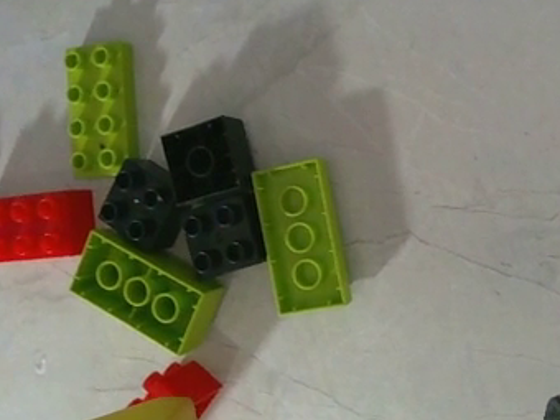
Operator: Nudging the long lime green brick at pixel 144,289 so it sits further from the image's vertical centre line means moving it which way, left or right? Return JSON.
Robot: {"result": "left"}
Operator: Rejecting the object shown lower in the frame, which of the lime green lego at pixel 99,70 or the long lime green brick at pixel 144,289 would be chosen? Return JSON.
Robot: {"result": "the lime green lego"}
Operator: If the hand sits mid-frame, which side of it, left or right, has more room to spare because of the long lime green brick at pixel 144,289? Return JSON.
Robot: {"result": "right"}
